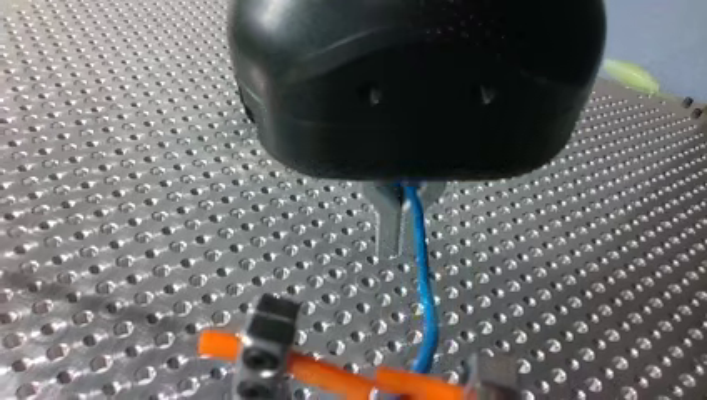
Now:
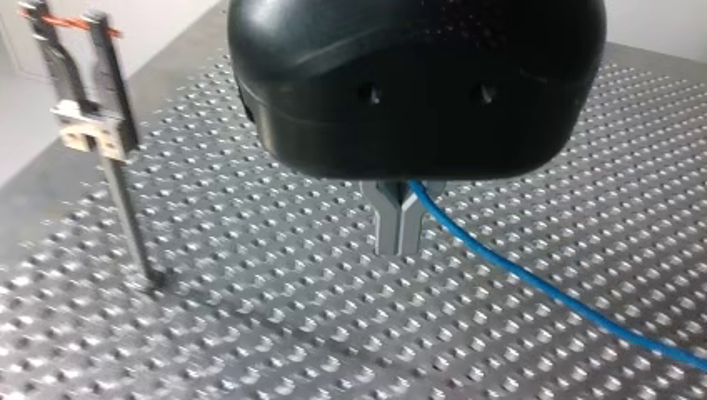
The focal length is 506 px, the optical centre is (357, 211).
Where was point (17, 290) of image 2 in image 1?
out of view
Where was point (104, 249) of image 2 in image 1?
out of view
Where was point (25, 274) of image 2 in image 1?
out of view
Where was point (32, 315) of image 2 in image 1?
out of view
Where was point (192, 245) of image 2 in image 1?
out of view
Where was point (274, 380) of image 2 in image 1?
out of view
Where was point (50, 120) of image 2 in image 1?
out of view
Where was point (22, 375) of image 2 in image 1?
out of view
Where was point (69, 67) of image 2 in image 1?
out of view
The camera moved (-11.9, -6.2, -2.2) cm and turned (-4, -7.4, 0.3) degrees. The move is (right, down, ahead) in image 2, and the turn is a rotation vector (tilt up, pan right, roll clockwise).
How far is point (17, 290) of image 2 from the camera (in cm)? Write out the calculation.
Match in image 1: out of view, so can't triangulate
Depth by eye ≈ 29.8 cm
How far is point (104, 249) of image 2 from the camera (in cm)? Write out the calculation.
Match in image 1: out of view, so can't triangulate
Depth by eye ≈ 32.7 cm
